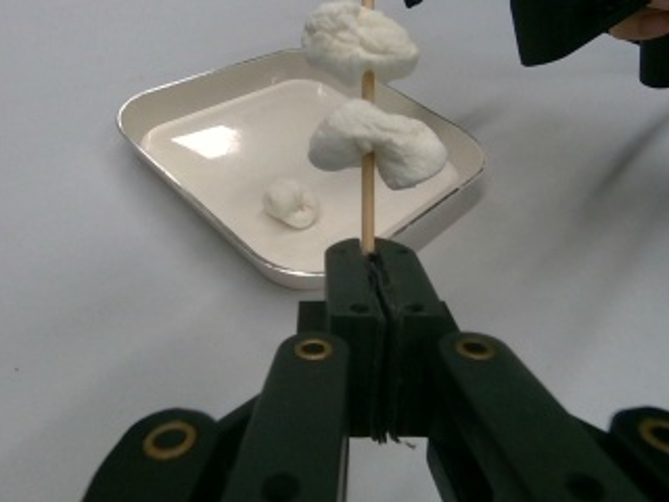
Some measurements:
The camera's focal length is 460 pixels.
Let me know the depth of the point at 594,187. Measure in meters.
0.273
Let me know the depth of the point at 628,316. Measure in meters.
0.207
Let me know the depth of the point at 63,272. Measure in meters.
0.174
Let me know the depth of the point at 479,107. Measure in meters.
0.318
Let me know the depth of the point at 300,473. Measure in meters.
0.048
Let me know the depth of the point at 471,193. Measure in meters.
0.250
